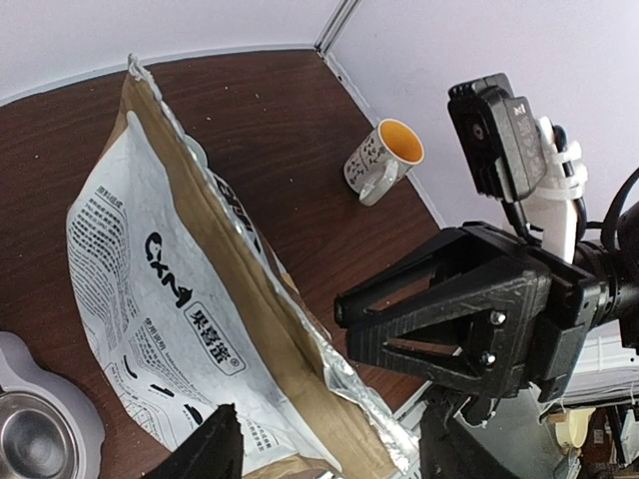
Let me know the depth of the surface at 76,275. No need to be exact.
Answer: About 0.20 metres
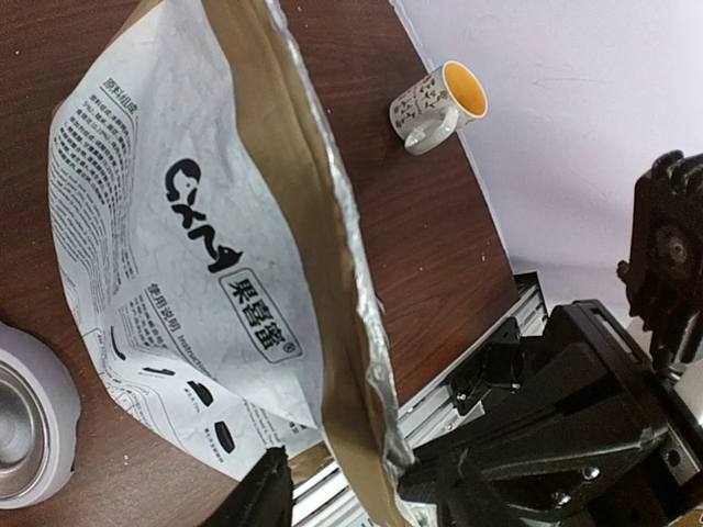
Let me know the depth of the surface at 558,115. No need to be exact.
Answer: About 0.51 metres
